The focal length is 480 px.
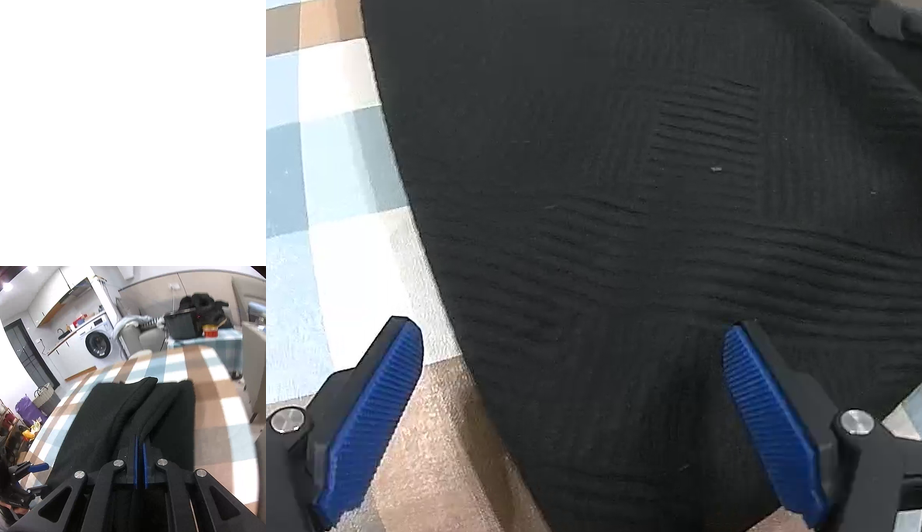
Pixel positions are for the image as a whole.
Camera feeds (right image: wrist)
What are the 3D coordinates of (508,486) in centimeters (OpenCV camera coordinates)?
(-2.6, 7.1, 14.0)

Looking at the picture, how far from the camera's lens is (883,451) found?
2.79 inches

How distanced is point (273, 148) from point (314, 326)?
0.100m

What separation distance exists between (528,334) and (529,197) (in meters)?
0.050

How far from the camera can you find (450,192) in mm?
174

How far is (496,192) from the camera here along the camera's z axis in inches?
6.72

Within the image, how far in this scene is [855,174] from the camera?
20.5 cm

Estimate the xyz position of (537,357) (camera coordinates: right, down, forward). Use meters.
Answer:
(-0.017, 0.029, 0.149)

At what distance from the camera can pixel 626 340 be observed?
15.5cm

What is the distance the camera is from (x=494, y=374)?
0.146m

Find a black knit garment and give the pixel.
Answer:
(663,176)

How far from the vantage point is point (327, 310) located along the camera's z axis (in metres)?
0.158

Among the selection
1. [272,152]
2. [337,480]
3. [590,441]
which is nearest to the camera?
[337,480]

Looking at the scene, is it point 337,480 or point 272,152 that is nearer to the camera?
point 337,480

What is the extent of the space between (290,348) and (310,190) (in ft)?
0.248

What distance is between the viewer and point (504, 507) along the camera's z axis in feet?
0.446

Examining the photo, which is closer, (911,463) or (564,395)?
(911,463)

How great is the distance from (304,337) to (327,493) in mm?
105
